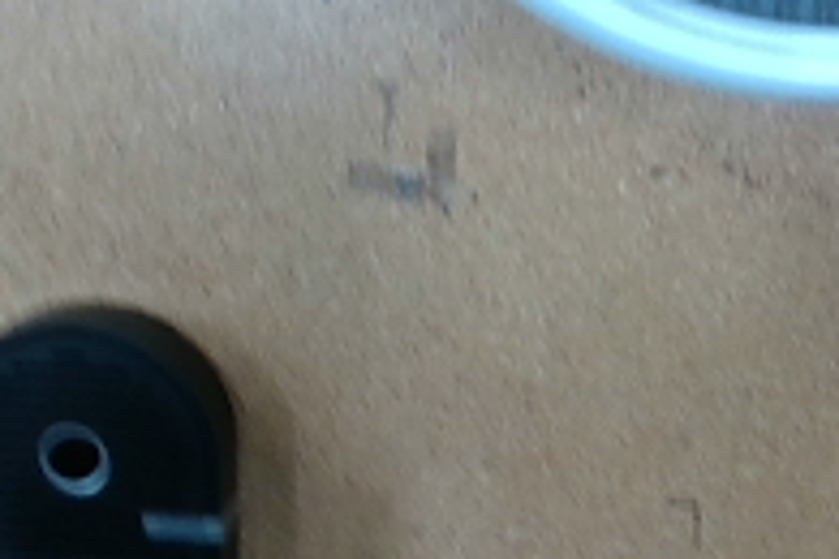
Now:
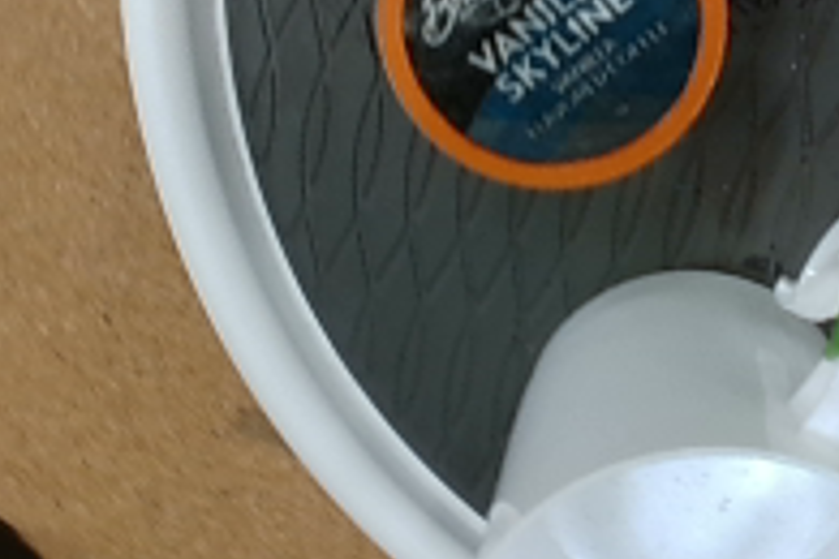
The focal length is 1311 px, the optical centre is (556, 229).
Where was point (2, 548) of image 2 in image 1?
[162, 334]
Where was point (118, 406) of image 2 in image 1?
[246, 183]
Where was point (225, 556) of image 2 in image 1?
[359, 313]
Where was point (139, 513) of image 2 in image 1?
[278, 285]
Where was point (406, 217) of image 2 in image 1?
out of view
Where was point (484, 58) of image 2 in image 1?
out of view
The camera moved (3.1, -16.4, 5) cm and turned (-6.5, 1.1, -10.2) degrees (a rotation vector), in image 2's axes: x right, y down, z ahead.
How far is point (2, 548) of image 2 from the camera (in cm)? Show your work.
In image 1: (162, 334)
Lens distortion: small
Without the rotation = (162, 334) rotated by (6.5, -1.1, 10.2) degrees = (135, 112)
Parallax in y = 112 - 548 = -436 px
Pixels from centre = 112 - 229 = -117 px
Depth = (focal length * move down - pixels from centre * move ahead) / parallax = (1311 * (-16.4) - (-117) * 5) / (-436) = (-21500.4 - (-585)) / (-436) = -20915.4 / (-436) = 48.0 cm
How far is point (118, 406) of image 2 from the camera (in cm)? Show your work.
In image 1: (246, 183)
Lens distortion: small
Without the rotation = (246, 183) rotated by (6.5, -1.1, 10.2) degrees = (242, -25)
Parallax in y = -25 - 406 = -431 px
Pixels from centre = -25 - 229 = -254 px
Depth = (focal length * move down - pixels from centre * move ahead) / parallax = (1311 * (-16.4) - (-254) * 5) / (-431) = (-21500.4 - (-1270)) / (-431) = -20230.4 / (-431) = 46.9 cm
